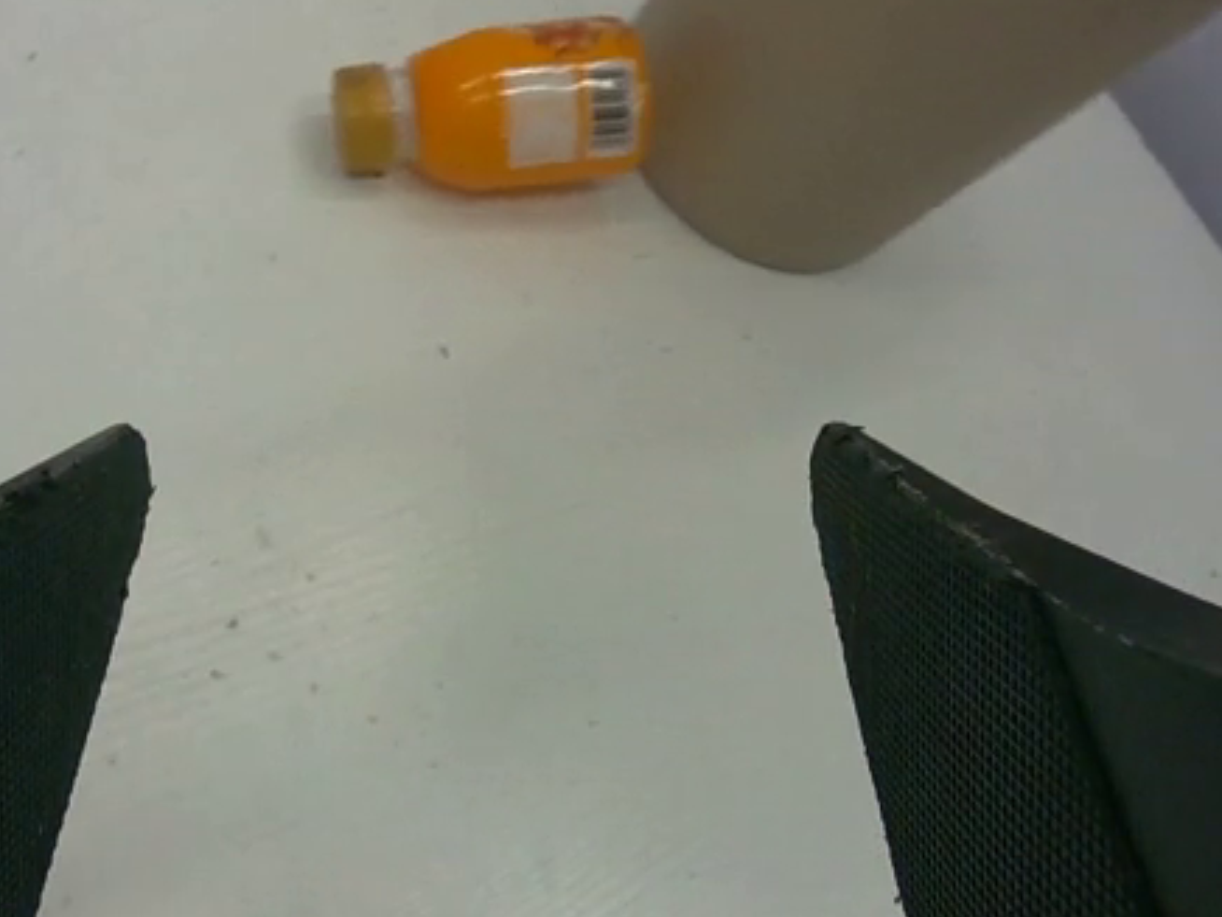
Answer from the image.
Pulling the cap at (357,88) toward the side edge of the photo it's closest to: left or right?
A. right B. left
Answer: B.
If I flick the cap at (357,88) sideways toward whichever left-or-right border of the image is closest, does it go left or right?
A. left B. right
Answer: A.
